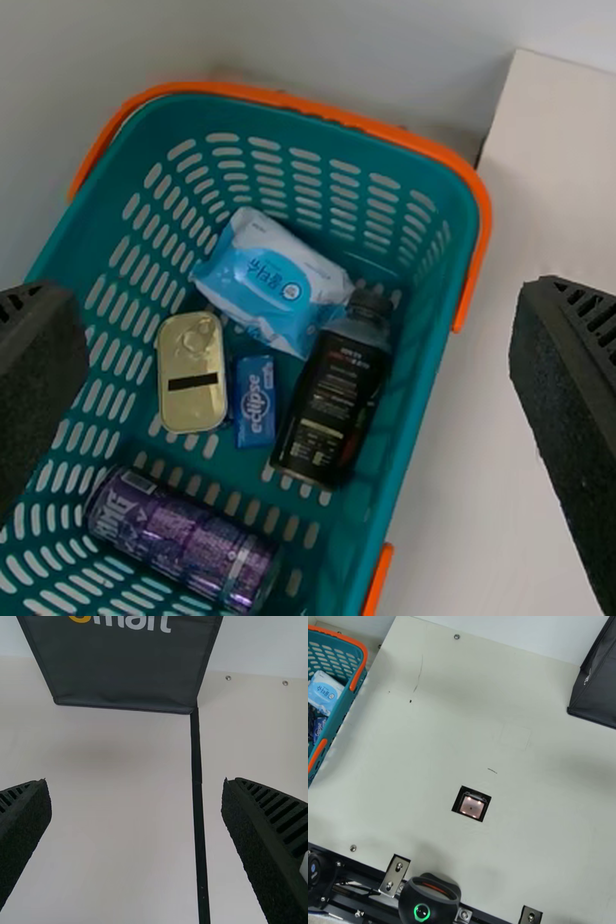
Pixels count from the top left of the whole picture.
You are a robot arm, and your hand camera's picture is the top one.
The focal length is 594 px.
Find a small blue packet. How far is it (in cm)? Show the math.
Pixel: (255, 404)
Endpoints: (254, 356), (254, 446)
Size in pixels = 446 − 356 = 90 px
Real size ≈ 7.7 cm
Depth = focal length × real size ÷ size in pixels = 594 × 7.7 ÷ 90 = 50.8 cm
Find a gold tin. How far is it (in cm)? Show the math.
Pixel: (191, 356)
Endpoints: (188, 312), (194, 434)
Size in pixels = √((194 − 188)² + (434 − 312)²) = 122 px
Real size ≈ 10.2 cm
Depth = focal length × real size ÷ size in pixels = 594 × 10.2 ÷ 122 = 49.7 cm
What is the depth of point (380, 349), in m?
0.49
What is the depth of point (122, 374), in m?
0.49
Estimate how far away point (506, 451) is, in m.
0.38
